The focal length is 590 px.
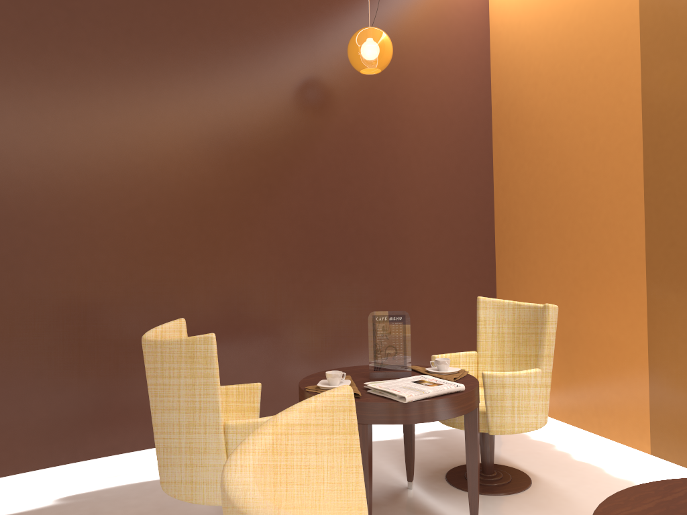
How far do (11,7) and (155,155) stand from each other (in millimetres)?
1125

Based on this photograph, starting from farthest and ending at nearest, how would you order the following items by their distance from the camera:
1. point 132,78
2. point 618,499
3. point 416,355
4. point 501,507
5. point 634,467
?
point 416,355 → point 132,78 → point 634,467 → point 501,507 → point 618,499

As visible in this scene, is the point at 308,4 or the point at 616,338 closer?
the point at 616,338

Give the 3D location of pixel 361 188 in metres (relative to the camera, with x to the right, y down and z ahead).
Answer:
(0.14, -0.52, 4.46)

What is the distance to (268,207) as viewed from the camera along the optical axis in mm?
4176

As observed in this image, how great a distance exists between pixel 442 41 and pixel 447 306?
2102 mm

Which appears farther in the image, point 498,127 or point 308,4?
point 498,127

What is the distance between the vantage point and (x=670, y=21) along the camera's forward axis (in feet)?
10.6

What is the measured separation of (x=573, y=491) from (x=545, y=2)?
3233mm

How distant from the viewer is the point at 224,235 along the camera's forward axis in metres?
4.03

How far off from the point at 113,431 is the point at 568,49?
3.85m

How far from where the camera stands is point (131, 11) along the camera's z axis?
3.77 m

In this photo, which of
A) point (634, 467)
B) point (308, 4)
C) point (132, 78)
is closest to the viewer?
point (634, 467)

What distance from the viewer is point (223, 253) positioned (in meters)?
4.03

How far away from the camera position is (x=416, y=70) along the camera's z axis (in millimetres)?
4641

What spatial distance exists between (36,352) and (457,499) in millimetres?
2511

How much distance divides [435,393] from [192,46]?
9.21ft

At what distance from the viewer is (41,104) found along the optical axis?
11.4 feet

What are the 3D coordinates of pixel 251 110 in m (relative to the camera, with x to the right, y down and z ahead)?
(-0.64, -1.02, 4.13)

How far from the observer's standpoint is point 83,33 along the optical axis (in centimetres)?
362

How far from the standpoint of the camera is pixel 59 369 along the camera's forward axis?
139 inches

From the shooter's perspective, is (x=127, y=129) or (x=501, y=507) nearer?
(x=501, y=507)

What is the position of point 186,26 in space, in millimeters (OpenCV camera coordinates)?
(-1036, -1529, 3936)
